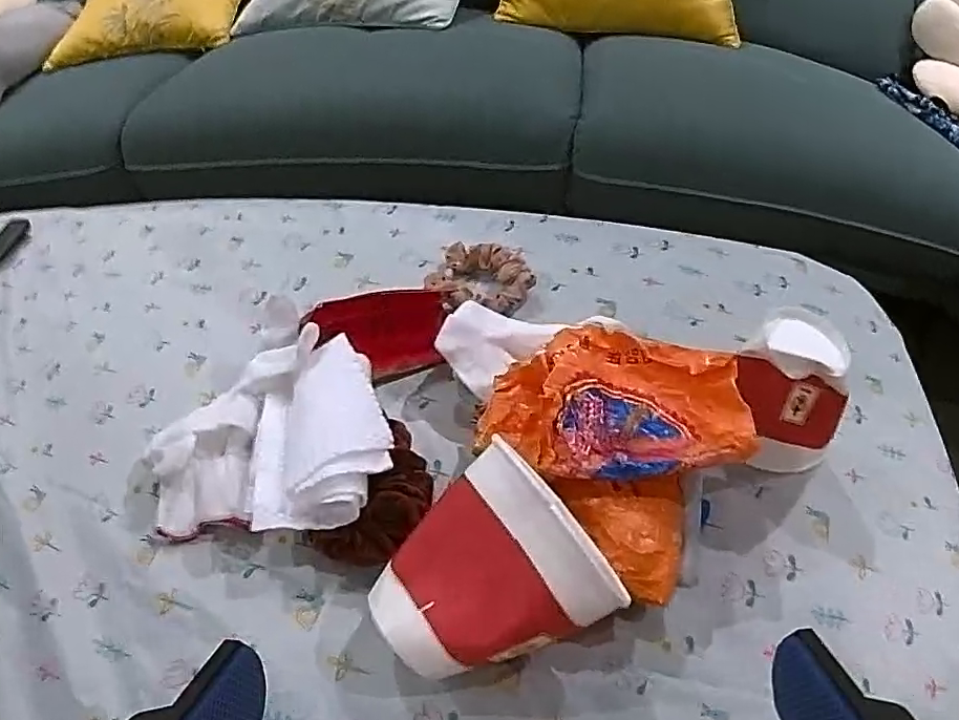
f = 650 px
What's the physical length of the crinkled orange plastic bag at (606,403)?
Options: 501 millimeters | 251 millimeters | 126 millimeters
126 millimeters
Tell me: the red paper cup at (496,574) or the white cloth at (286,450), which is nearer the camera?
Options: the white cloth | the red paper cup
the red paper cup
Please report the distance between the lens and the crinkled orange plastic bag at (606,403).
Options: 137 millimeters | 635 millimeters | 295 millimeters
295 millimeters
